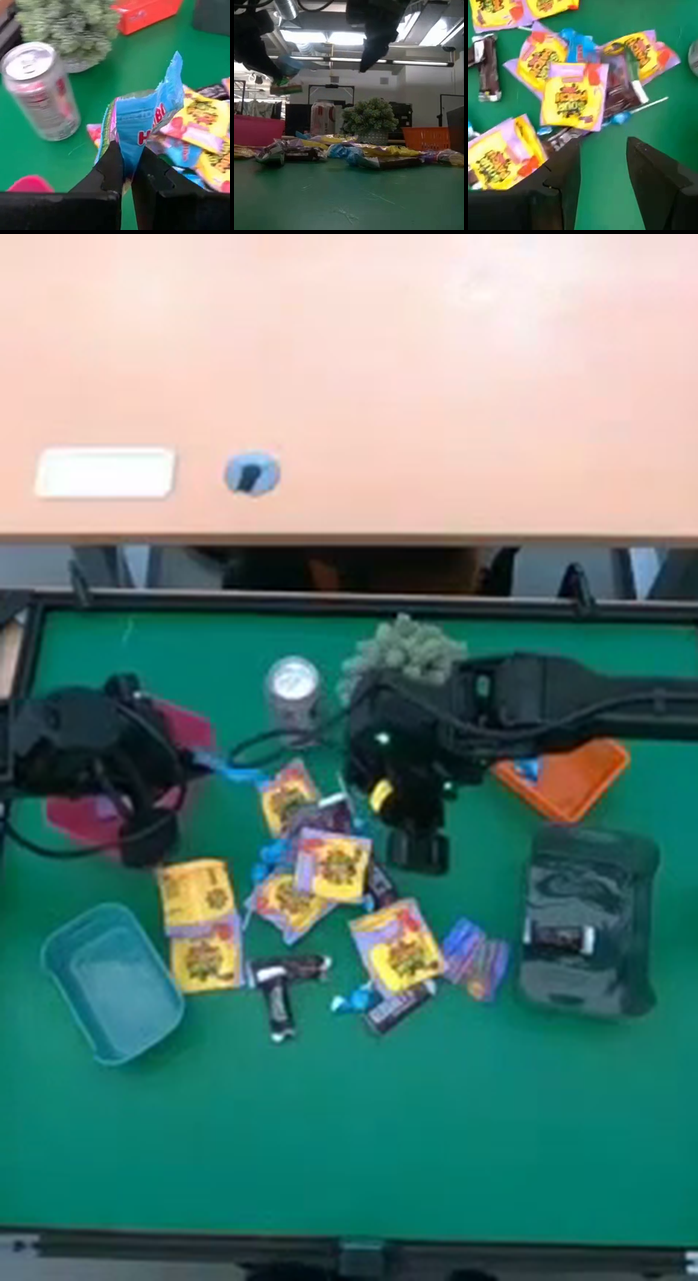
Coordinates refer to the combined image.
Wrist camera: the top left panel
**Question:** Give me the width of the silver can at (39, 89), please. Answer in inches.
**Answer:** 2.3 in

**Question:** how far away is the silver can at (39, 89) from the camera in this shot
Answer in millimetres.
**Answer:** 201 mm

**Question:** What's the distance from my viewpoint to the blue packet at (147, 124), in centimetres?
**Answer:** 8.1 cm

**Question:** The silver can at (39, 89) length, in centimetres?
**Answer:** 12.8 cm

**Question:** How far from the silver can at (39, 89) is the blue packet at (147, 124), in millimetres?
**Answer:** 145 mm

